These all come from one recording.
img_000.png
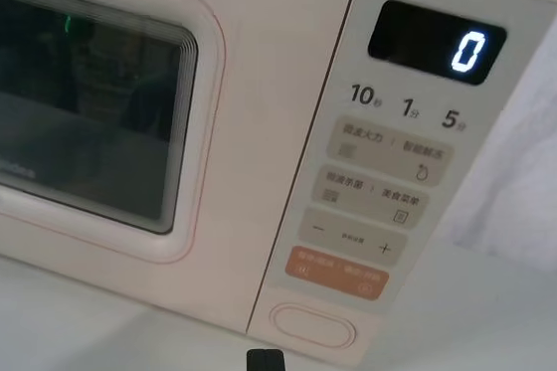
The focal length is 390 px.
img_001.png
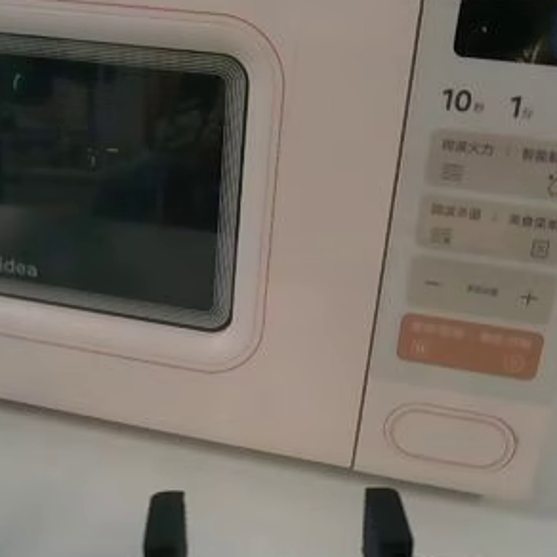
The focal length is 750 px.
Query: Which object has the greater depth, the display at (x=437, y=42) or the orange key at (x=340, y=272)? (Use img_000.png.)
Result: The orange key
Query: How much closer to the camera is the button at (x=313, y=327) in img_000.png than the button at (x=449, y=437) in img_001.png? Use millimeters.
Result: 79 mm
